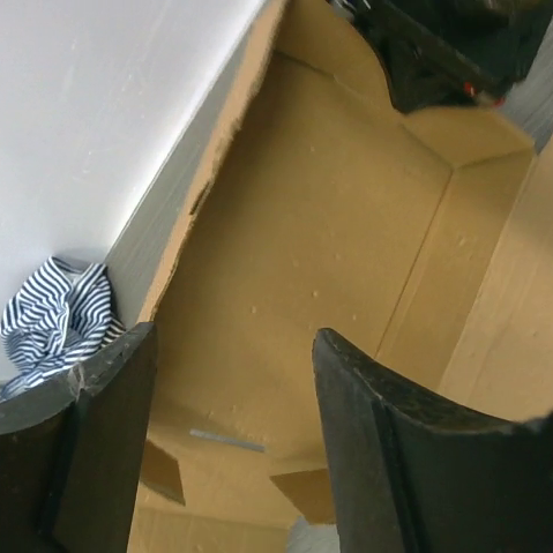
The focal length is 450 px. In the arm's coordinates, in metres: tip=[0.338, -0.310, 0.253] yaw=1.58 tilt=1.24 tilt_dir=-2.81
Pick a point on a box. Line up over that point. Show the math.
Box: pixel (353, 217)
Spot straight below the gripper: (456, 359)
Gap right in the picture ~ -0.040 m
Gap up in the picture ~ 0.098 m
Picture right, in the arm's axes = (cos(yaw), sin(yaw)) = (cos(1.58), sin(1.58)) = (-0.009, 1.000)
Picture up, in the arm's axes = (-sin(yaw), cos(yaw)) = (-1.000, -0.009)
Move = gap right * picture right + gap up * picture up = -0.040 * (-0.009, 1.000) + 0.098 * (-1.000, -0.009) = (-0.098, -0.041) m
Target = tip + move = (0.338, -0.310) + (-0.098, -0.041) = (0.240, -0.351) m
Distance to move = sqrt((-0.098)**2 + (-0.041)**2) = 0.106 m
Lined up before moving (within 0.02 m)? 0.106 >= 0.02, so no
